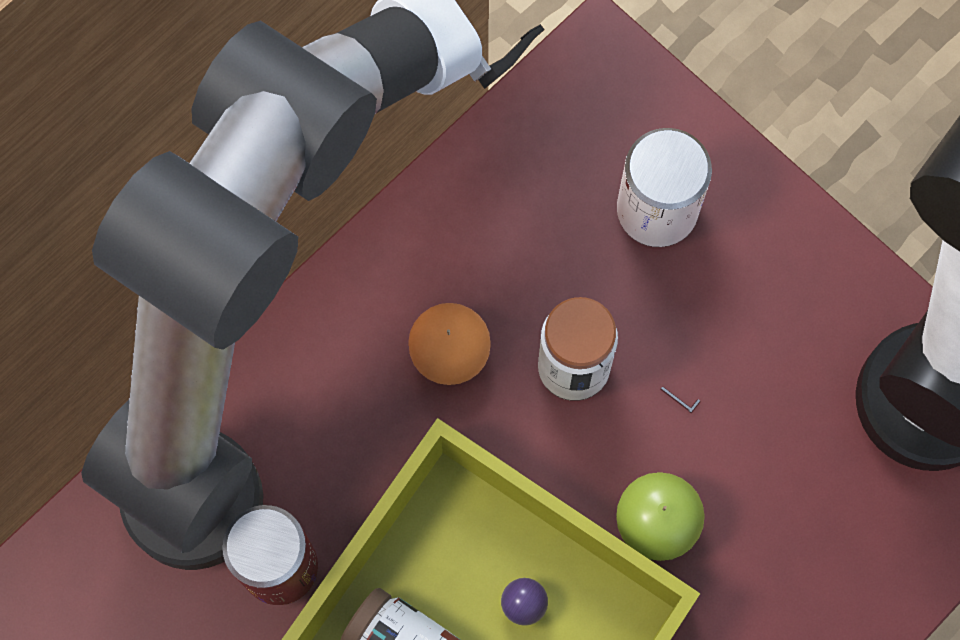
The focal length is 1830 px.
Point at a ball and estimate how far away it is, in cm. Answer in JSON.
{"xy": [524, 601], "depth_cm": 152.0}
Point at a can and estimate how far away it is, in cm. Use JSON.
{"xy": [663, 186], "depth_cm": 154.8}
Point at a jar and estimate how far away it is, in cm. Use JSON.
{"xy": [577, 348], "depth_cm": 149.9}
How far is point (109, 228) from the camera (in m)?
1.167
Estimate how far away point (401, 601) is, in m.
1.517
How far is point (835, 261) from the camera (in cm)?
164.5
